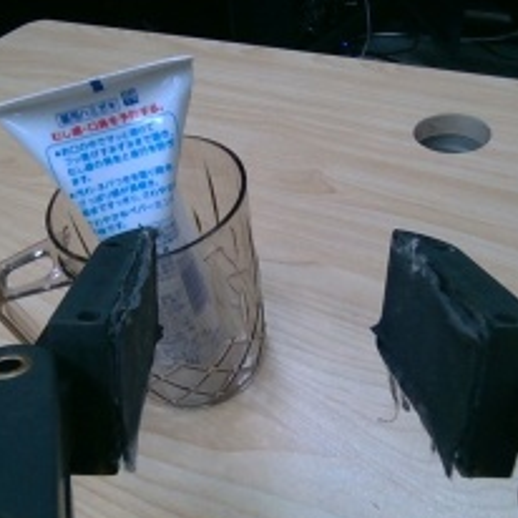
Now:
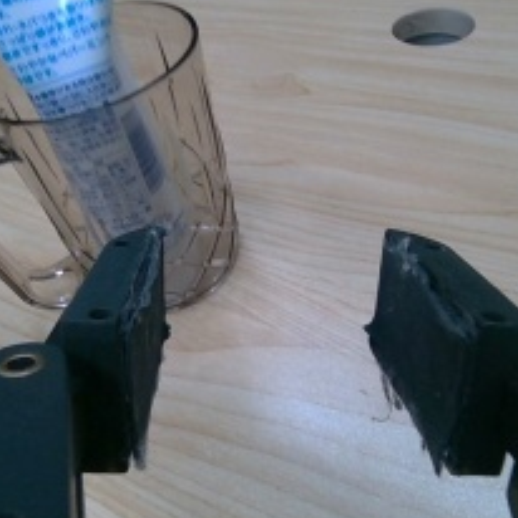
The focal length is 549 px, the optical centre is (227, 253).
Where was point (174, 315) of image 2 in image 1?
[203, 411]
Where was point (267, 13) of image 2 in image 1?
[297, 103]
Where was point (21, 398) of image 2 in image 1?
on the gripper
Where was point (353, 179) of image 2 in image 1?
[372, 287]
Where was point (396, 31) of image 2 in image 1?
[417, 133]
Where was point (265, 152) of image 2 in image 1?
[291, 250]
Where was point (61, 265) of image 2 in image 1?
hidden
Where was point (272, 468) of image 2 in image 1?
out of view
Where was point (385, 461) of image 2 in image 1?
out of view
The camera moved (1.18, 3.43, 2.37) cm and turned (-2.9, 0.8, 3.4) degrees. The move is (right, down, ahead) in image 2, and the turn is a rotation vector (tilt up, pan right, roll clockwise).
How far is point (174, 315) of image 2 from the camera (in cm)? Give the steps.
In image 1: (203, 411)
Lens distortion: small
Corrected for the turn = (203, 411) rotated by (2.9, -0.8, -3.4) degrees = (204, 383)
Parallax in y = 383 - 315 = 68 px
Pixels from centre = 383 - 253 = 130 px
Depth = (focal length * move down - pixels from centre * move ahead) / parallax = (549 * 3.43 - 130 * 2.37) / 68 = (1883.07 - 308.1) / 68 = 1574.97 / 68 = 23.2 cm
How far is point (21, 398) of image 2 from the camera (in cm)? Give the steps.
In image 1: it moves with the camera, so can't triangulate
Estimated depth ≈ 6.1 cm
